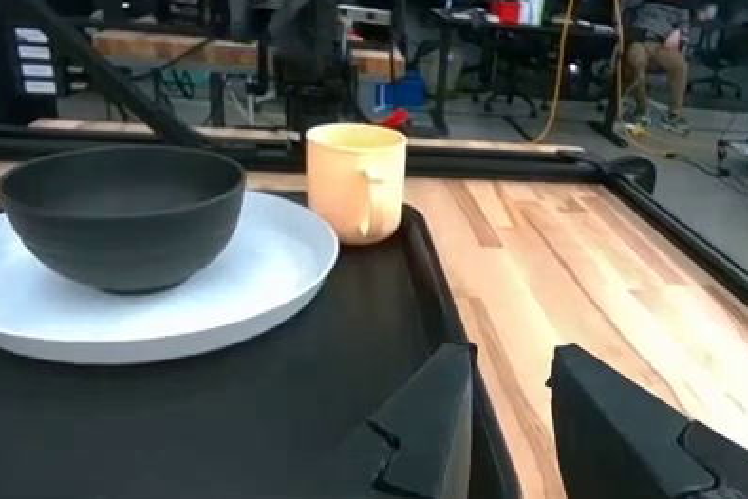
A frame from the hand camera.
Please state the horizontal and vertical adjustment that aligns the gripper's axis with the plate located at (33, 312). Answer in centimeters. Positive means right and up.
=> -28.2, -10.0
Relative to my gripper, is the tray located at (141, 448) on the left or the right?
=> left
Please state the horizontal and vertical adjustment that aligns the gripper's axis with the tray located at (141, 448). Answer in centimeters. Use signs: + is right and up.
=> -17.1, -13.0
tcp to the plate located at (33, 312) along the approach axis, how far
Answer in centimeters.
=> 25.5
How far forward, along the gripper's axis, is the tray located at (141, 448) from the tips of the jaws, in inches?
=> 6.2
